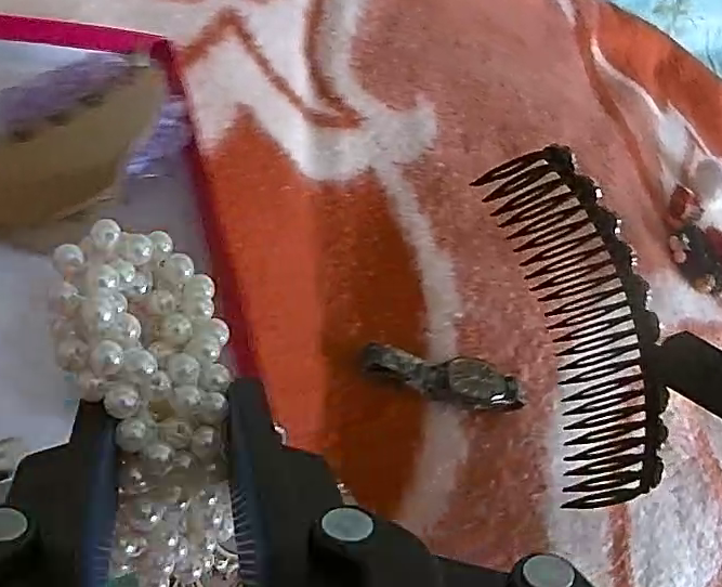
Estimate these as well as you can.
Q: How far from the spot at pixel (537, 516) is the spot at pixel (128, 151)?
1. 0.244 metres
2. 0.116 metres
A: 1.
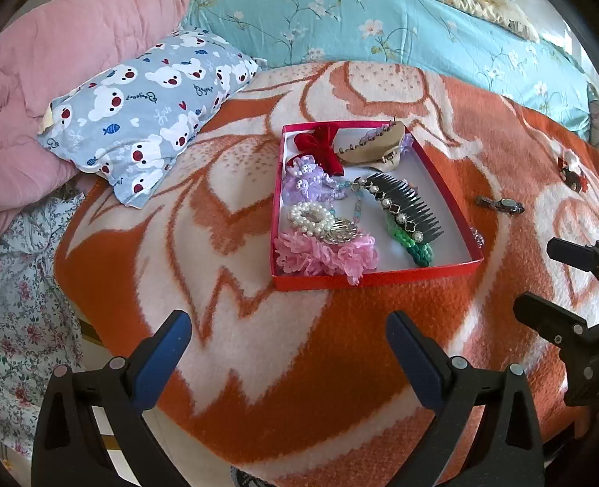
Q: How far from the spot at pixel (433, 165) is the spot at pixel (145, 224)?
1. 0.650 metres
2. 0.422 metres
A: 2.
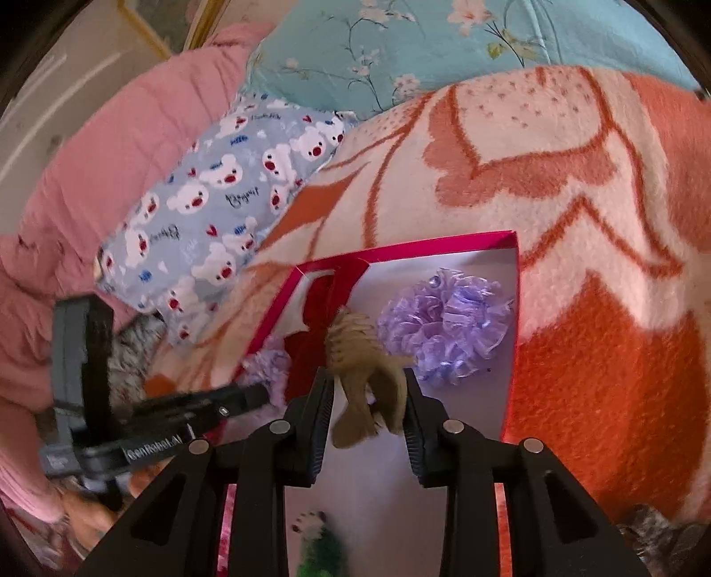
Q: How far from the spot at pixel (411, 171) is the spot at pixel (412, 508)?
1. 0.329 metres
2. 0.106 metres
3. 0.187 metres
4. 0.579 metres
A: 1.
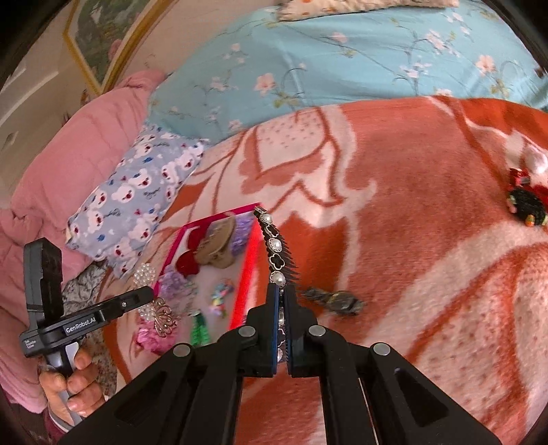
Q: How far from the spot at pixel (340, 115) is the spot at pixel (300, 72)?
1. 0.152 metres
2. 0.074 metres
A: 1.
